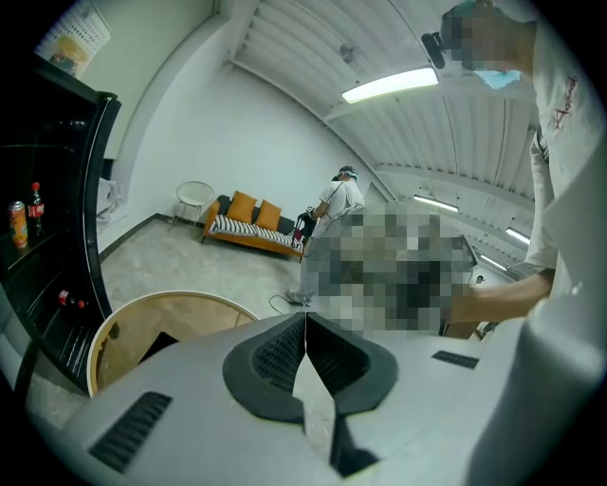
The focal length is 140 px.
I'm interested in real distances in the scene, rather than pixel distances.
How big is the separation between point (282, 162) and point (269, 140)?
1.468 feet

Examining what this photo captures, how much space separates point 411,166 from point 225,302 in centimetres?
396.9

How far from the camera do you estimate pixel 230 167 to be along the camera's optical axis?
6.753 feet

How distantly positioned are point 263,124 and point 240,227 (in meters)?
1.810

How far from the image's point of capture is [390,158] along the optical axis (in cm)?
278.0

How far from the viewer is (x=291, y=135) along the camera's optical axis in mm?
2302

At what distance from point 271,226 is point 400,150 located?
9.870ft

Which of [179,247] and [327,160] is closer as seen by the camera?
[179,247]

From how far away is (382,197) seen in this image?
13.981ft

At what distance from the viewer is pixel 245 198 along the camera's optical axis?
217.7cm

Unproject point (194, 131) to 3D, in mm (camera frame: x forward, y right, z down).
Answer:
(1528, -1653, -1651)

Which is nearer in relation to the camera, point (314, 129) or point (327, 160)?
point (314, 129)

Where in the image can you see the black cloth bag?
(158, 346)

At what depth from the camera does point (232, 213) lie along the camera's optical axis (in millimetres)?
2028

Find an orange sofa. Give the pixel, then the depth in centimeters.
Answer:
(248, 223), 215.6 centimeters

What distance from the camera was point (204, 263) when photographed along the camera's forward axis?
137.2 cm

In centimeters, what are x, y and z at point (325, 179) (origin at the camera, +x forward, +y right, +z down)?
(298.4, 46.7, -133.5)

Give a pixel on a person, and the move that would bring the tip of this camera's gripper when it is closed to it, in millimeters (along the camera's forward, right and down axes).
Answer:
(337, 204), offset (1191, 298, -392)

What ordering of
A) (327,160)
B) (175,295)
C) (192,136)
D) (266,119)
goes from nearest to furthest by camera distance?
(175,295), (192,136), (266,119), (327,160)

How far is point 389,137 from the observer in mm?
2159
